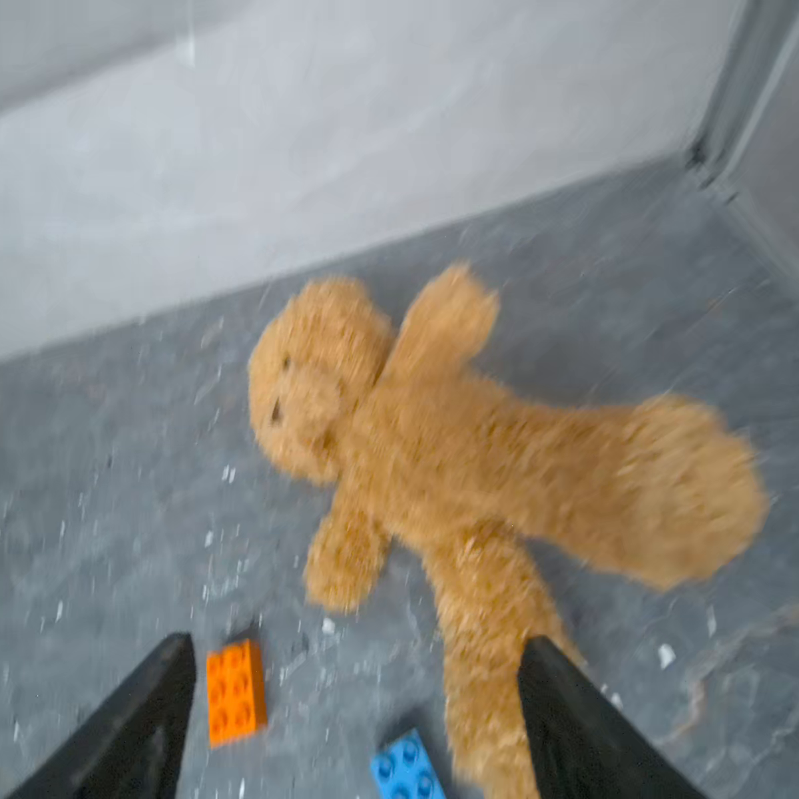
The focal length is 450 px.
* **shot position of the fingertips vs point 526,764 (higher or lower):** higher
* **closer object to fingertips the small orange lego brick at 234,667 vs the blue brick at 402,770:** the blue brick
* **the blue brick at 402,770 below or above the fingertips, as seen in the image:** below
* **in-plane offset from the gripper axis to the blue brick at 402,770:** right: 0.8 inches and down: 7.8 inches
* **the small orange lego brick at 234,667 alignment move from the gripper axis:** left: 3.5 inches and down: 7.6 inches
